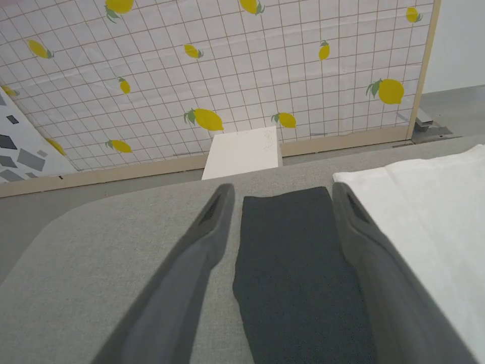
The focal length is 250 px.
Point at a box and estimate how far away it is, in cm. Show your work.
Location: (243, 151)
Opposite edges: (207, 157), (279, 145)
Size in the image = √((279 − 207)² + (157 − 145)²) = 73 px
True size ≈ 21.8 cm
Distance = focal length × true size / size in the image = 250 × 21.8 / 73 = 74.7 cm
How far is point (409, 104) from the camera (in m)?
0.775
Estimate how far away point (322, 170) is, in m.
0.326
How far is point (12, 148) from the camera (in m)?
0.830
